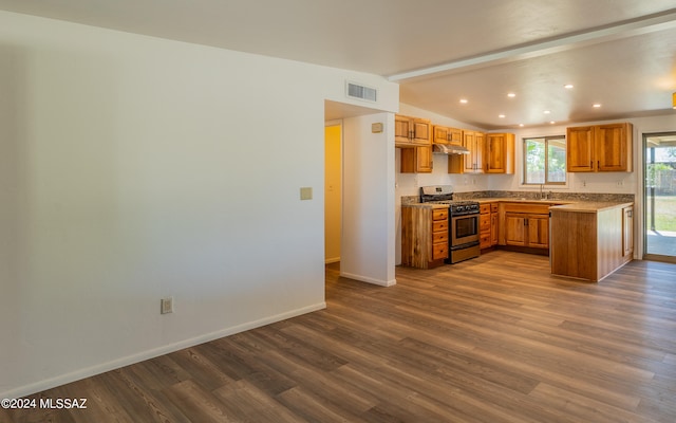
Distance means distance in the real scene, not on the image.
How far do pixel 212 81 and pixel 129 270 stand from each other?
64.1 inches

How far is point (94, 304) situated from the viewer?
2857 mm

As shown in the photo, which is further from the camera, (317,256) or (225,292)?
(317,256)

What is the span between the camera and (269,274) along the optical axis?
12.6 ft

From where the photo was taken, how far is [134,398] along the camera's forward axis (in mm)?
2533

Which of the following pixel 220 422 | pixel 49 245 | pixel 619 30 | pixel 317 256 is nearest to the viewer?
pixel 220 422

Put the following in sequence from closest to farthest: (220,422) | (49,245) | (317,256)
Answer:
(220,422), (49,245), (317,256)

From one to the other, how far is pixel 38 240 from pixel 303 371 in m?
1.94

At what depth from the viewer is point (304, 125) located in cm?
407

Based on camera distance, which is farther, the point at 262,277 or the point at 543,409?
the point at 262,277

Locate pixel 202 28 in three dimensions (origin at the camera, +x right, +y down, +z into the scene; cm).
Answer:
(-99, -133, 298)

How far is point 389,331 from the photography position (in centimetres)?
361

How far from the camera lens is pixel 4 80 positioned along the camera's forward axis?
98.3 inches

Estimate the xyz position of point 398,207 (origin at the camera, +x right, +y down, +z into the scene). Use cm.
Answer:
(94, -6, 634)

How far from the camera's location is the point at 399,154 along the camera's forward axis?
21.2 ft

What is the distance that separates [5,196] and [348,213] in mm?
3710

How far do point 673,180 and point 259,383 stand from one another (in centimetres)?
724

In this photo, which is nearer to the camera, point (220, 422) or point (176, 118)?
point (220, 422)

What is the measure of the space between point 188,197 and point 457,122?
573cm

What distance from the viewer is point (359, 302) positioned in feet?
14.6

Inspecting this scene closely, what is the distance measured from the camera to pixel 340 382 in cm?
270

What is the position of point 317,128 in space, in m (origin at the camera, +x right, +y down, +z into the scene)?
(-0.21, -0.85, 4.18)

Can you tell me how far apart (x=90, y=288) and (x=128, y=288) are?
25cm
